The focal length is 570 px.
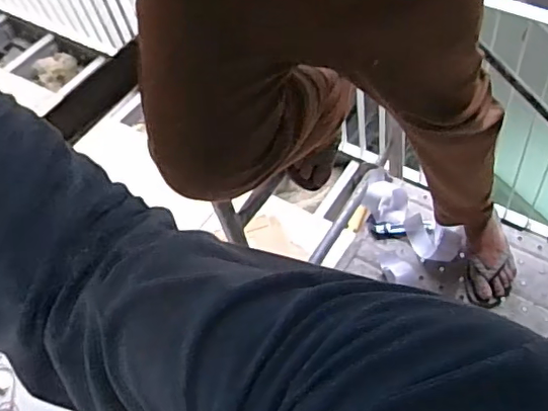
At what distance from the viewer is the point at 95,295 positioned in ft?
0.943

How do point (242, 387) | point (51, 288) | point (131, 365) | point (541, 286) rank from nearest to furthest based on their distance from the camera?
point (242, 387) < point (131, 365) < point (51, 288) < point (541, 286)

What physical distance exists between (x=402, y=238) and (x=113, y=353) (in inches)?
41.78

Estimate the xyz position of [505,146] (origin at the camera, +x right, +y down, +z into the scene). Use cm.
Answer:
(82.9, -21.2, 194.1)

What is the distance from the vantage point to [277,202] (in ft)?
7.645

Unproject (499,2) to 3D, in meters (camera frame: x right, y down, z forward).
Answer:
(0.861, -0.777, 2.068)

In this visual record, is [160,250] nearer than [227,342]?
No

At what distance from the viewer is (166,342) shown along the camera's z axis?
258 millimetres

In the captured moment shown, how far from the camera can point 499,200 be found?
7.097 feet

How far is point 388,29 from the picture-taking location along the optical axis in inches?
26.52

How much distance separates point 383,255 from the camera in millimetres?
1254

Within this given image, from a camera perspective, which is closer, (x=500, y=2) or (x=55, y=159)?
(x=55, y=159)

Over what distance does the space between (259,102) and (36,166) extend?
318 millimetres

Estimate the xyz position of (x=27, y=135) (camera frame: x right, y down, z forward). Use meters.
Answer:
(-0.120, -0.035, 0.303)

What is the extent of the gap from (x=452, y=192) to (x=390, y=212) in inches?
11.23

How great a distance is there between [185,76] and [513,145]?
160.1cm

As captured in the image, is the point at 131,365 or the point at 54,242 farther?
the point at 54,242

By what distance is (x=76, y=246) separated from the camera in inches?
11.95

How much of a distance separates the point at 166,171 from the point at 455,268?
808mm

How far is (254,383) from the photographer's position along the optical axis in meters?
0.234

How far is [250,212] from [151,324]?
2.298 ft

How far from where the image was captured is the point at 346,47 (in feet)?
2.163

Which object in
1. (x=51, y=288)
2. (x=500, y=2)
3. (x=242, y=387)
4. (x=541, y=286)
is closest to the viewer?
(x=242, y=387)
